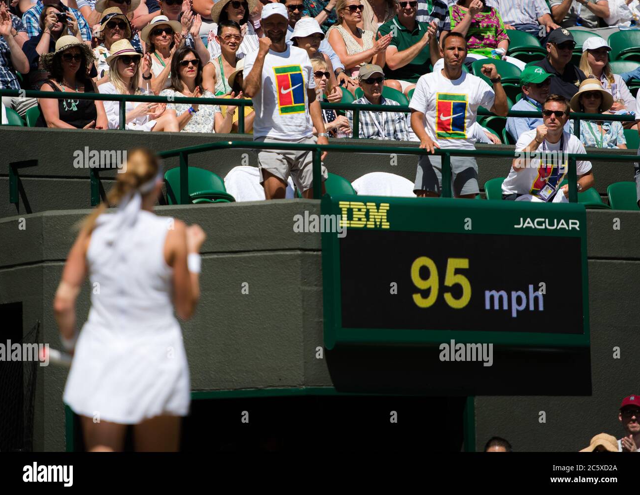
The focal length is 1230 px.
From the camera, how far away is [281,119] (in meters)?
10.1

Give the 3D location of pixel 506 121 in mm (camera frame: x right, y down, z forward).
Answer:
(1952, -1328, 12867)

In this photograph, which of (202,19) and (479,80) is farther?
(202,19)

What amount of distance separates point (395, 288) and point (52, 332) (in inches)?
109

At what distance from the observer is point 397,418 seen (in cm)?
1078

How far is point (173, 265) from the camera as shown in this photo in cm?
477

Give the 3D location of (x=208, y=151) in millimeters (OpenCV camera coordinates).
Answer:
(-1013, -877, 11164)

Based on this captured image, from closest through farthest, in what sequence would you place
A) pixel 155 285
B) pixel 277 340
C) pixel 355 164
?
pixel 155 285 → pixel 277 340 → pixel 355 164

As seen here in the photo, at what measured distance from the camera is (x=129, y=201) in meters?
4.82

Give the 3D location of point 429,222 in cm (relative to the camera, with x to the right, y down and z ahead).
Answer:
(88, -20, 984)

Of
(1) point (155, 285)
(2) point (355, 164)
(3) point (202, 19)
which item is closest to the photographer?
(1) point (155, 285)

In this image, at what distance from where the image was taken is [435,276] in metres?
9.84

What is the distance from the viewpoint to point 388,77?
14188 millimetres

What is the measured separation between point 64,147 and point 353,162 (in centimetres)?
275

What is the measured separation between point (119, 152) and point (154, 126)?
70 centimetres

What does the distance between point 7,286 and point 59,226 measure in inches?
30.8

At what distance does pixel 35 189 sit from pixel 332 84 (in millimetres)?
3334

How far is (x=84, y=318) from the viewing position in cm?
986

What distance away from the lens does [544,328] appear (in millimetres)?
10094

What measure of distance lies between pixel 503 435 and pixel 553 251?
1.58m

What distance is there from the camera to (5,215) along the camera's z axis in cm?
1090

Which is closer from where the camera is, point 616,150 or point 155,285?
point 155,285
